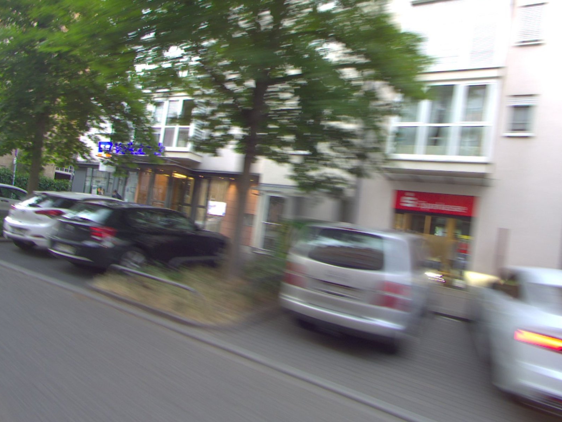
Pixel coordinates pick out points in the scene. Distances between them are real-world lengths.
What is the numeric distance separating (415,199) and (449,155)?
1802 millimetres

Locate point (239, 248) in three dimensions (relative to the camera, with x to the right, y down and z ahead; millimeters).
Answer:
(-827, 729, 6954)

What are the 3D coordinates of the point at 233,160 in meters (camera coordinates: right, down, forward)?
(-2.12, -2.16, 15.78)

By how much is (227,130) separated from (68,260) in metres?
4.23

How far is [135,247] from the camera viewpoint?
7.21 m

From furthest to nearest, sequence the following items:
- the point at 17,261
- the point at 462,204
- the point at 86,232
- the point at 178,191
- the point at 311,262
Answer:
the point at 178,191 → the point at 462,204 → the point at 17,261 → the point at 86,232 → the point at 311,262

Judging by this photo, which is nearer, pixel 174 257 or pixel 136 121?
pixel 174 257

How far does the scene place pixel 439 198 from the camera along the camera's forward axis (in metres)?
11.2

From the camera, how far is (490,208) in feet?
34.3

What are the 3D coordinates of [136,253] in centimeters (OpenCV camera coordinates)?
(-279, 80, 689)

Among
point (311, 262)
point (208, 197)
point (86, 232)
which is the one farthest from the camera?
point (208, 197)

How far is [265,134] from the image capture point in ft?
31.5

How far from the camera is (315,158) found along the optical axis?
315 inches

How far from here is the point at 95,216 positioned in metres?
7.32

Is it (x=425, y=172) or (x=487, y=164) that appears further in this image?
(x=425, y=172)

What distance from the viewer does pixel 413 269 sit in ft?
15.4

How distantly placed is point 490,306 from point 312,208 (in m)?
9.52

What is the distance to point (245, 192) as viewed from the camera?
7.00 m

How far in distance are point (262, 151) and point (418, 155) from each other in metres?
5.55

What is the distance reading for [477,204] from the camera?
10642 millimetres

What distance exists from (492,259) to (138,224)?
1012cm

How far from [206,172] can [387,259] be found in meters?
12.1

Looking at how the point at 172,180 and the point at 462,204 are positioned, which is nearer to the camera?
the point at 462,204
